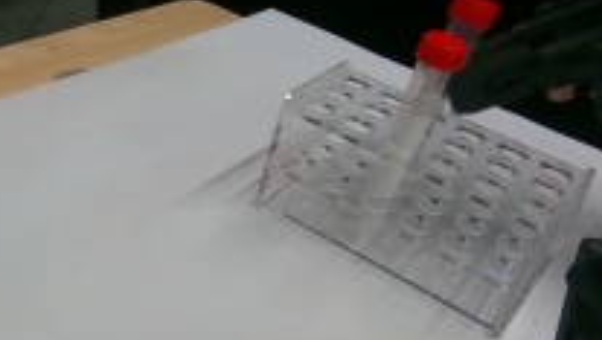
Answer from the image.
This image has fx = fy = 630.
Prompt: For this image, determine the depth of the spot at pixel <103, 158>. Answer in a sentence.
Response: The z-distance from the camera to the spot at pixel <103, 158> is 384 mm.

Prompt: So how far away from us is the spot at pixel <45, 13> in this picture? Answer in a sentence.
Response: The scene depth at the spot at pixel <45, 13> is 2021 mm.

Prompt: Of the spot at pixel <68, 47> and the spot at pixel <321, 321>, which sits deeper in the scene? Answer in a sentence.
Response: From the camera's viewpoint, the farther of the spot at pixel <68, 47> and the spot at pixel <321, 321> is the spot at pixel <68, 47>.

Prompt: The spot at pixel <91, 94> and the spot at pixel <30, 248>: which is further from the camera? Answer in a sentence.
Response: In terms of distance to the camera, between the spot at pixel <91, 94> and the spot at pixel <30, 248> the larger belongs to the spot at pixel <91, 94>.

